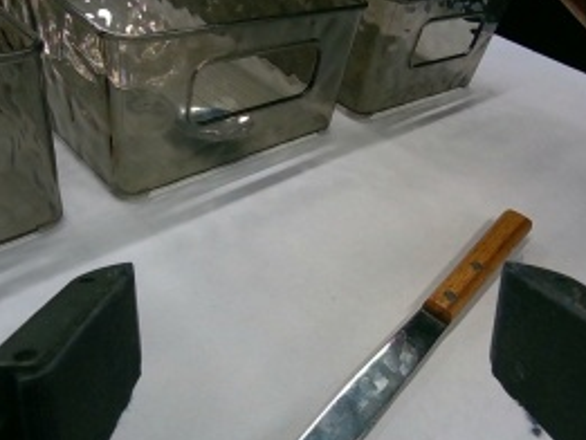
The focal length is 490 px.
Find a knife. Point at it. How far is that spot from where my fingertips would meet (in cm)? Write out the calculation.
Where the fingertips would meet: pixel (319, 289), depth ≈ 11.4 cm
Knife: pixel (342, 425), depth ≈ 16.4 cm
Ahead = object depth − fingertip depth = 16.4 − 11.4 = 5.0 cm
Right of the fingertips ≈ 1.2 cm
Down from the fingertips ≈ 4.9 cm
Total distance = √(ahead² + right² + down²) = √(5.0² + 1.2² + 4.9²) = 7.1 cm
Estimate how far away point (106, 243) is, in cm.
20.6
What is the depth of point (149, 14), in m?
0.40
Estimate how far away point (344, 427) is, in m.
0.16
